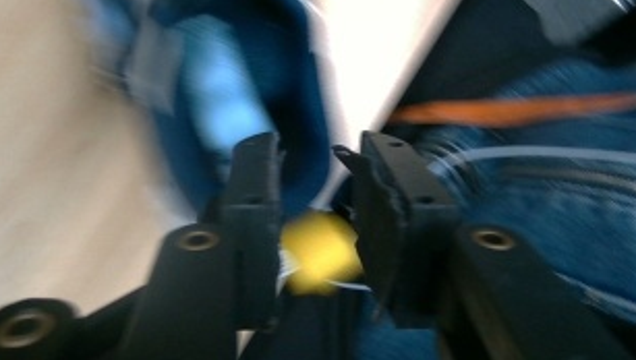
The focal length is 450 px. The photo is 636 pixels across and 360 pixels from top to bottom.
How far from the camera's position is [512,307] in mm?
63

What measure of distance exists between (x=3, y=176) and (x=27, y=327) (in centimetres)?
18.7

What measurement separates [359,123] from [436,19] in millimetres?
84

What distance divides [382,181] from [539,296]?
1.55 inches

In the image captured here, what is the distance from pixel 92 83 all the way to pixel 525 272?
21.8 centimetres

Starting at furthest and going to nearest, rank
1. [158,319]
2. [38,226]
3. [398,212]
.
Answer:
[38,226], [398,212], [158,319]

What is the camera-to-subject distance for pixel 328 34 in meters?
0.260

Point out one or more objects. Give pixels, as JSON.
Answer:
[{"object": "blue heel collar", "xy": [264, 110]}]

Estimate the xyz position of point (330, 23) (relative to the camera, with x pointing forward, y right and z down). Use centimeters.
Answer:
(26.1, 0.7, -9.0)

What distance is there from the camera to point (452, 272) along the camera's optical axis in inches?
3.11

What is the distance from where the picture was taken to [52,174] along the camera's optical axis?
213 millimetres

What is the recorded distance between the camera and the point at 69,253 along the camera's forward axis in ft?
0.704

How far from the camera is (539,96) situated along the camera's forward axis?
1.075 feet

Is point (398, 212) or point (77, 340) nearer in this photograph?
point (77, 340)

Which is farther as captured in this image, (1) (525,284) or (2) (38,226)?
(2) (38,226)

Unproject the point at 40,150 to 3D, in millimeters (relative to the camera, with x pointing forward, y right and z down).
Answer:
(212, -137, -15)

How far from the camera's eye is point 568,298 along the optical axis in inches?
2.56

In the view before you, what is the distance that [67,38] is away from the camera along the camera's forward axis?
8.53 inches
